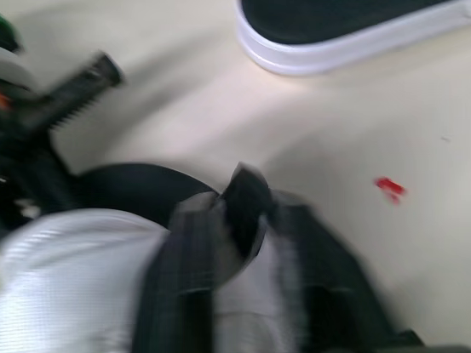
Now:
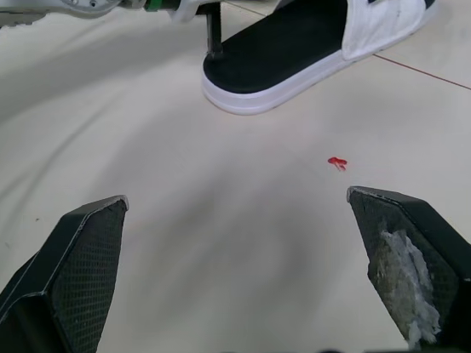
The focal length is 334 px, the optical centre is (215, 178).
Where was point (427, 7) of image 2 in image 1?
out of view
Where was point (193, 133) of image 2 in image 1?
[199, 87]
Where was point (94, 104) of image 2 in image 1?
[91, 17]
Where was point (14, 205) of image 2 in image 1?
out of view
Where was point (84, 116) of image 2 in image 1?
[75, 33]
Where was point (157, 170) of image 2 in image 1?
[134, 131]
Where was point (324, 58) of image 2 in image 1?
[432, 7]
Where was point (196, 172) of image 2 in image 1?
[182, 147]
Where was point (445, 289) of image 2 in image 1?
on the gripper
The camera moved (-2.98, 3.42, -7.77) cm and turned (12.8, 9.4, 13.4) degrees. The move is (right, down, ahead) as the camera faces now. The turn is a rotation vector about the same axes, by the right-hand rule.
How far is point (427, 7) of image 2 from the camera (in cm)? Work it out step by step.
Match in image 1: out of view, so can't triangulate
Depth ≈ 30.9 cm
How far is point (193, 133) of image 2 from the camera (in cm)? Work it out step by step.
Match in image 1: (199, 87)
Lens distortion: small
Corrected for the turn = (199, 87) rotated by (-12.8, -9.4, -13.4) degrees = (133, 174)
Disparity in x = 133 − 193 = -60 px
Pixels from centre = 133 − 215 = -82 px
Depth = (focal length × move right − pixels from centre × move ahead) / disparity = (334 × (-2.98) − (-82) × (-7.77)) / (-60) = (-995.32 − 637.14) / (-60) = -1632.46 / (-60) = 27.2 cm
